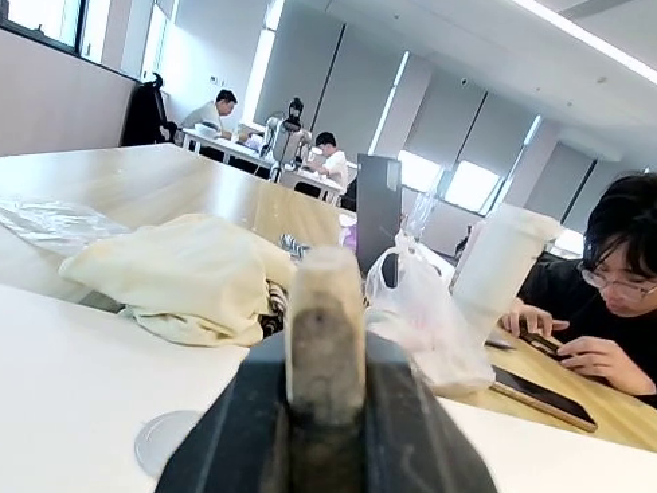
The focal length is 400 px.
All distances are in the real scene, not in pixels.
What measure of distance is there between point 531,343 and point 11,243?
790mm

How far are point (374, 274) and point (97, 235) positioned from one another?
321 millimetres

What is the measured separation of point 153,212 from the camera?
0.61m

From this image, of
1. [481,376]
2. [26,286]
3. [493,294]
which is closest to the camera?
[26,286]

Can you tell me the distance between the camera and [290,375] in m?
0.06

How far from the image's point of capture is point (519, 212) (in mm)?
591

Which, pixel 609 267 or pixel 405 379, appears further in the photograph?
pixel 609 267

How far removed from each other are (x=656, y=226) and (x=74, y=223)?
2.686ft

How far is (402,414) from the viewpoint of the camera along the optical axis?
5.9 cm

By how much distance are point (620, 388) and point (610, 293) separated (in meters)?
0.17

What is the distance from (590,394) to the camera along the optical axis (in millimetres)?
613

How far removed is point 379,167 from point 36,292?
0.56 metres

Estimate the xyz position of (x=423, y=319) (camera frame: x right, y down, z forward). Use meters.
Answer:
(0.107, 0.082, 0.453)

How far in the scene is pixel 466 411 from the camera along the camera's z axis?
1.196 feet

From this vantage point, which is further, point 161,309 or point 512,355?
point 512,355

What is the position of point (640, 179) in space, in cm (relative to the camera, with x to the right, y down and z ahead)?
(50.8, -10.6, 70.3)

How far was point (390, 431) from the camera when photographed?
0.06 m

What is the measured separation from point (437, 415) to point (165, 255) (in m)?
0.32

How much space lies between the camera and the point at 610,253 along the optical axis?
695mm

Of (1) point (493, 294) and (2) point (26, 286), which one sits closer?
(2) point (26, 286)

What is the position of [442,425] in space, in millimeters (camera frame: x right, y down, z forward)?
(17, 26, 58)

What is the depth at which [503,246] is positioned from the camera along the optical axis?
594 mm

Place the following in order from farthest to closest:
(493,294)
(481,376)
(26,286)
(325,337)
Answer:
(493,294), (481,376), (26,286), (325,337)
